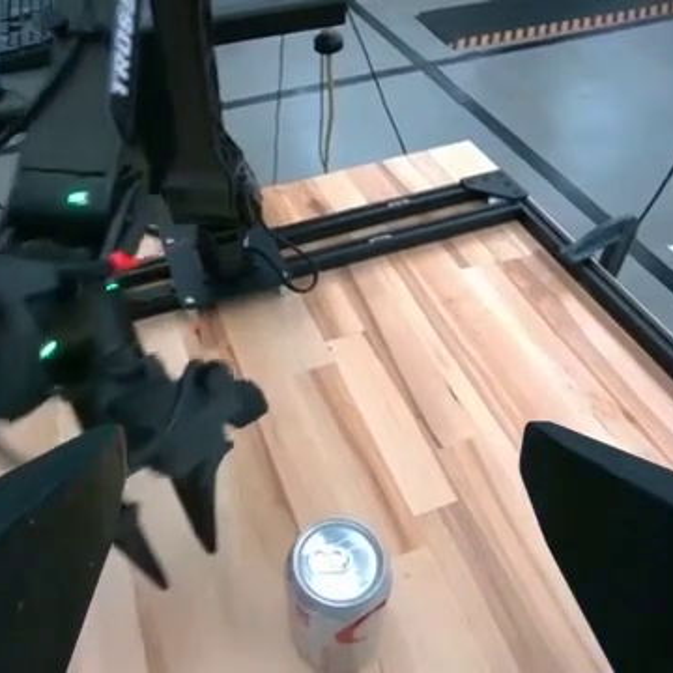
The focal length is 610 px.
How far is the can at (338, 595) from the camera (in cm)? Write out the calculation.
Real span ≈ 5.8 cm
Endpoints: (288, 595), (389, 595)
Span in the image = 389 - 288 = 101 px
Distance = focal length × real span / span in the image = 610 × 5.8 / 101 = 35.0 cm
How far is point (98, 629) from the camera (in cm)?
45.5
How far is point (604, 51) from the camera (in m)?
3.01
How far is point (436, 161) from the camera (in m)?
0.85
